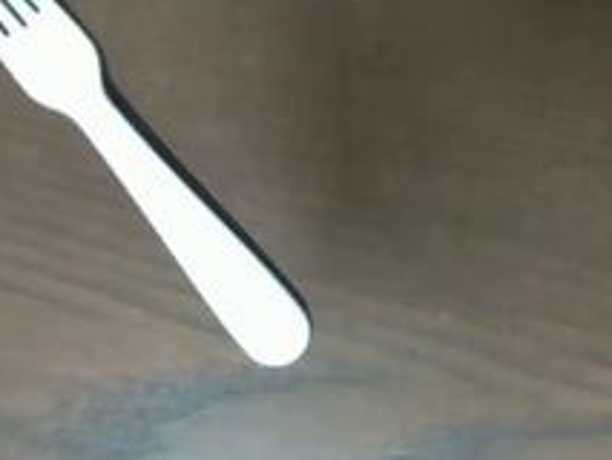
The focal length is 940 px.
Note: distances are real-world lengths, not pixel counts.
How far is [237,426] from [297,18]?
0.444 feet

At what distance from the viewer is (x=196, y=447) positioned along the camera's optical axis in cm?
30.4

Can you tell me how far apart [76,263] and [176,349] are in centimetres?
4.3

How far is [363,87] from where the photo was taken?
1.022 ft

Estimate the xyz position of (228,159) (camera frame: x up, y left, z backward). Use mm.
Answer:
(23, 24, -312)

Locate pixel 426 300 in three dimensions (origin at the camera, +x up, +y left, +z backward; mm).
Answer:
(-23, -40, -304)

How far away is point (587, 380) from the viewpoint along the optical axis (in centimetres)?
29.8

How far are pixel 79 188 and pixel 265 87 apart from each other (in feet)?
0.225

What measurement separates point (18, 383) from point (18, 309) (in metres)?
0.024

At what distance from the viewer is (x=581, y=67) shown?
308 mm

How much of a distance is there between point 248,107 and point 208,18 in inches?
1.28

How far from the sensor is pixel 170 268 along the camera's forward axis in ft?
1.015

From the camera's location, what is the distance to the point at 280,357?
0.303 m

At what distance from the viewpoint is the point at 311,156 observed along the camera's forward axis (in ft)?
1.018

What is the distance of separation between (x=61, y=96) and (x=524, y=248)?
6.24 inches

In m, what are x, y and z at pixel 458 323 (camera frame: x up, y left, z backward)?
(-0.031, -0.051, -0.302)

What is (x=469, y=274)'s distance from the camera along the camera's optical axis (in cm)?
30.4

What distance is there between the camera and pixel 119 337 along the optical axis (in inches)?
12.14
